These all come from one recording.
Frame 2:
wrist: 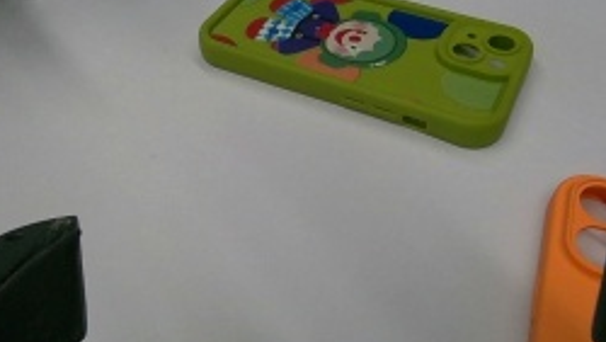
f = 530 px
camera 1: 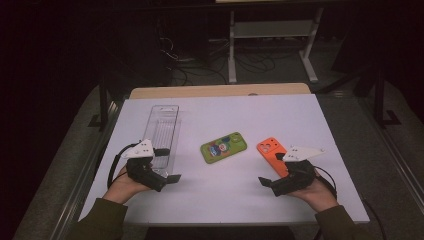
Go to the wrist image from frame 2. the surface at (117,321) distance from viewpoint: 17.7 cm
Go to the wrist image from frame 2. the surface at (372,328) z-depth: 17.3 cm
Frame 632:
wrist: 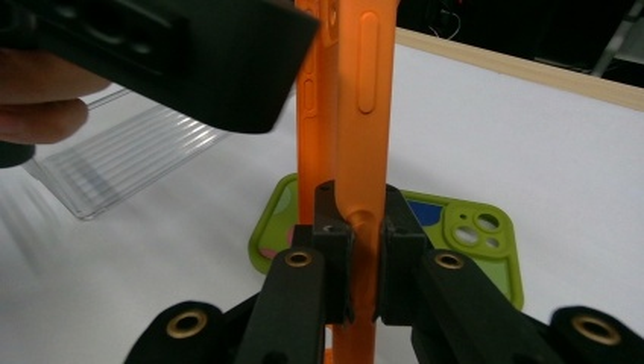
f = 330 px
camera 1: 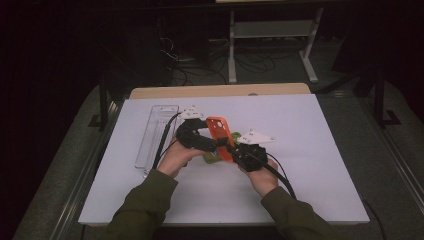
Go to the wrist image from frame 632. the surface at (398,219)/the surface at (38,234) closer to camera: the surface at (398,219)
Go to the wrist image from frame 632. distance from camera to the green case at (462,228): 19.9 cm
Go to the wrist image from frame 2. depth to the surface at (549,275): 17.2 cm
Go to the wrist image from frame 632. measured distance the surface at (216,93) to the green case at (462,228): 18.3 cm
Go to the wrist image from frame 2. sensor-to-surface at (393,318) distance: 17.5 cm
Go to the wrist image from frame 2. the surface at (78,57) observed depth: 27.6 cm
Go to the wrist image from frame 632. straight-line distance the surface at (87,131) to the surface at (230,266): 21.4 cm
